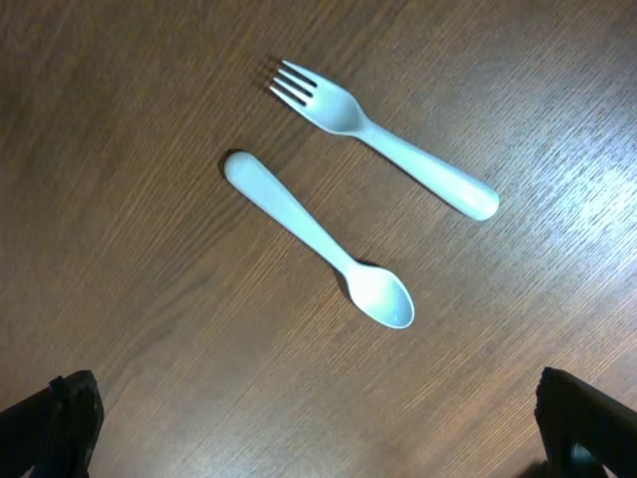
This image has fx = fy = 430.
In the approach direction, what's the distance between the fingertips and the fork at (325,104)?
189 mm
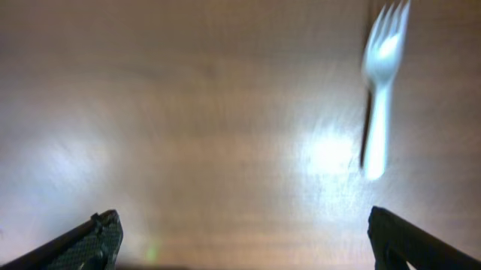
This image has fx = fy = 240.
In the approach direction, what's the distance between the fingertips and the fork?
127 mm
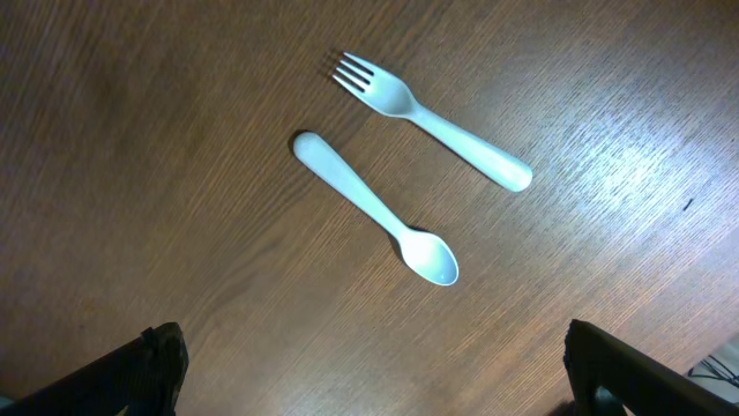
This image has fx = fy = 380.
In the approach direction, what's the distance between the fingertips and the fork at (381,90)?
190 mm
